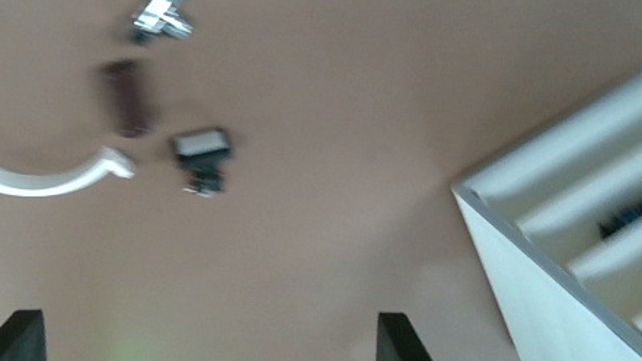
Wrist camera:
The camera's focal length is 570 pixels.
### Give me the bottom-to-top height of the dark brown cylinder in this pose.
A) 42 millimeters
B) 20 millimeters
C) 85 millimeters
B)

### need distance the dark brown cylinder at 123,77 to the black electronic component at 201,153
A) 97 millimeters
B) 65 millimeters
A)

